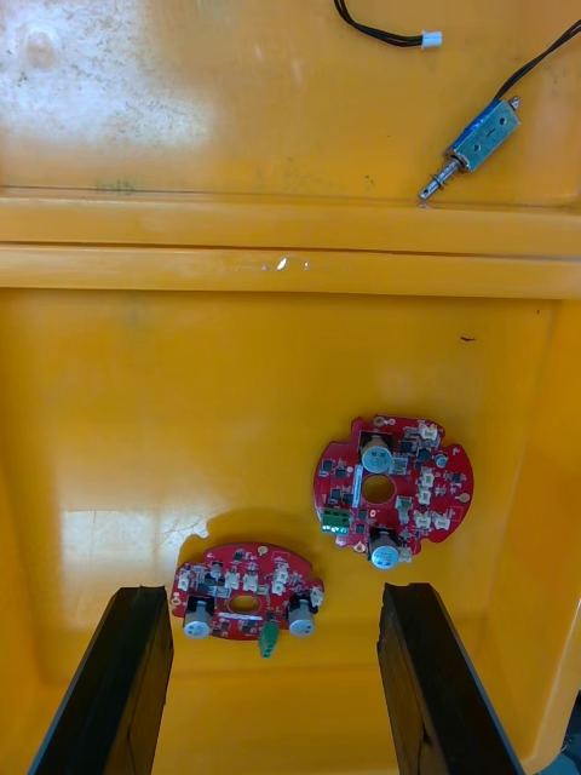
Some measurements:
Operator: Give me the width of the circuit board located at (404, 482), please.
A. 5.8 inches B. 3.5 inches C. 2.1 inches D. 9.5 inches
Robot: B
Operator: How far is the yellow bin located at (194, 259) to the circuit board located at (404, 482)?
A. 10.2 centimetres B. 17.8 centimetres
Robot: B
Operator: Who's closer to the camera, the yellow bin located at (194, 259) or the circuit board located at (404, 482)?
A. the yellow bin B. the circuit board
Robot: A
